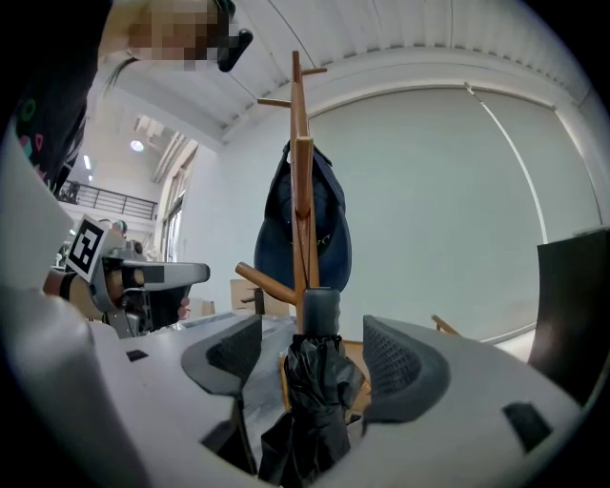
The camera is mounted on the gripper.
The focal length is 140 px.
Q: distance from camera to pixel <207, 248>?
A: 1457 mm.
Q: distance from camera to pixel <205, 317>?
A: 689 mm.
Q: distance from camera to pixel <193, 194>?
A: 1867 mm.
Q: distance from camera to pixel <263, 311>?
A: 897 mm.
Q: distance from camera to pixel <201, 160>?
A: 1968 mm.
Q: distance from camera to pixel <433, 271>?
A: 698 mm.
